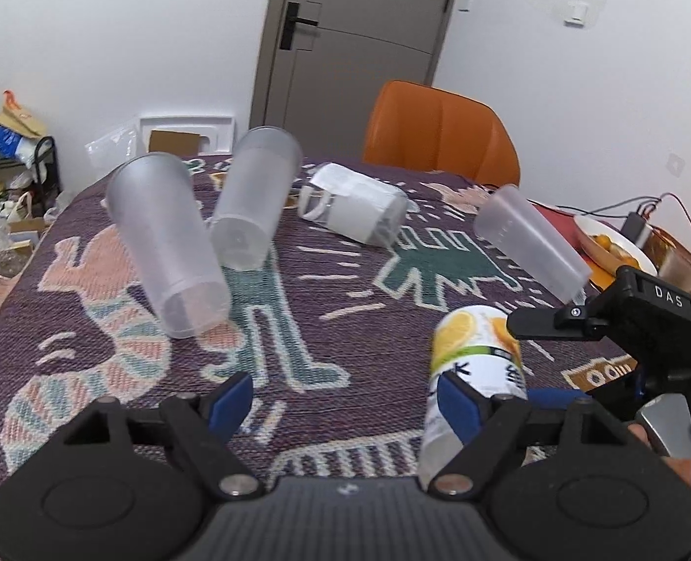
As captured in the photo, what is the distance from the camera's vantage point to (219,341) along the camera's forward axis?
24.5cm

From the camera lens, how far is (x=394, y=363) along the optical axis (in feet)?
0.86

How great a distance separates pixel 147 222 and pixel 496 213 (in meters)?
0.38

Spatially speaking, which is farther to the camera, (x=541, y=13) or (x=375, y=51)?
(x=375, y=51)

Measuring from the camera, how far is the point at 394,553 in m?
0.04

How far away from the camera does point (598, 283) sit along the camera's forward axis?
48.2 cm

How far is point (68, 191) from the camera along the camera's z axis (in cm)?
135.6

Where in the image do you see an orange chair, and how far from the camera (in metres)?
(442, 134), 0.898 metres

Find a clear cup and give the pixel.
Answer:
(531, 238)

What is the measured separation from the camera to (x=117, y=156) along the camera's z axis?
127.2cm

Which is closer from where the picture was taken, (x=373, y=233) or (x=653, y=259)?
(x=373, y=233)

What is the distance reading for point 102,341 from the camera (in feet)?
0.71

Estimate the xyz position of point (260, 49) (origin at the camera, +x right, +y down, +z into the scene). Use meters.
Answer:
(-0.376, -1.031, 1.372)

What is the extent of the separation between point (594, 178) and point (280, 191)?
1.02m

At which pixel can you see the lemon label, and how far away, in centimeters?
(477, 371), 18.9 centimeters

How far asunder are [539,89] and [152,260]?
1.35 meters

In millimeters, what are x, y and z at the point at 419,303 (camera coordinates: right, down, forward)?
(67, 20, 325)

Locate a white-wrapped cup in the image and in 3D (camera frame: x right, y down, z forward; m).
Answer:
(356, 203), at (0.011, -0.076, 0.357)

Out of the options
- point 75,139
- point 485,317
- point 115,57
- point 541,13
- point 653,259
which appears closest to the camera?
point 485,317

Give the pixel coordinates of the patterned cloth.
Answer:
(351, 307)

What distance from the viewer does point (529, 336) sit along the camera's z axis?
17.1 centimetres

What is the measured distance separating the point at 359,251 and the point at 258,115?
1461 mm
